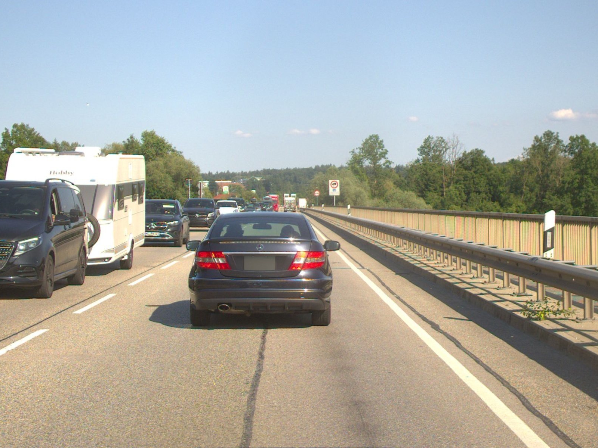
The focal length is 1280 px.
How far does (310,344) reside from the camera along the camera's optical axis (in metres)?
12.9

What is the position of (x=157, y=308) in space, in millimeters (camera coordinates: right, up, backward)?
(-1915, -1133, -17284)

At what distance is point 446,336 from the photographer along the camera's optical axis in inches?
540

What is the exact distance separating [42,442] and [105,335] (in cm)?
605

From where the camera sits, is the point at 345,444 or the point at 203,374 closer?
the point at 345,444

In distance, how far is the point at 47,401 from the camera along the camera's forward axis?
30.9 ft

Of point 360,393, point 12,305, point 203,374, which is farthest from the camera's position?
point 12,305

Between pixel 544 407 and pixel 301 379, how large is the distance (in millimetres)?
2423

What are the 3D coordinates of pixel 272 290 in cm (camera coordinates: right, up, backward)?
(-29, -73, -1418)

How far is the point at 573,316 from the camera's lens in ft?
46.6

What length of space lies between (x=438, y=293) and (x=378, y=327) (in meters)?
5.20

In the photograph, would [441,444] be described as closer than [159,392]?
Yes

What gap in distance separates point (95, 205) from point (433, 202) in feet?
59.2

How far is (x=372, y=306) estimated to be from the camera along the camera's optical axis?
57.2ft

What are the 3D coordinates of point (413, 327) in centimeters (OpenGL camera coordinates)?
(129, -116, -1447)

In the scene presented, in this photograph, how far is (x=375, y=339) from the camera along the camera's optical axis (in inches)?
531

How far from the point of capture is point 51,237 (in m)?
19.7

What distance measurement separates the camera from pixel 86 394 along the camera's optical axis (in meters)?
9.70

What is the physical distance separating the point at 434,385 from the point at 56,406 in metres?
2.90

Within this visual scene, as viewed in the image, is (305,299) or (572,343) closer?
(572,343)

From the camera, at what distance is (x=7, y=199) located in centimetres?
2179

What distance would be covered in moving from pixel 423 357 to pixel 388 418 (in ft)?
10.1

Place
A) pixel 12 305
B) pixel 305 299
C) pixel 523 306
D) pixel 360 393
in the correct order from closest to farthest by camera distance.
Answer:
pixel 360 393, pixel 305 299, pixel 523 306, pixel 12 305
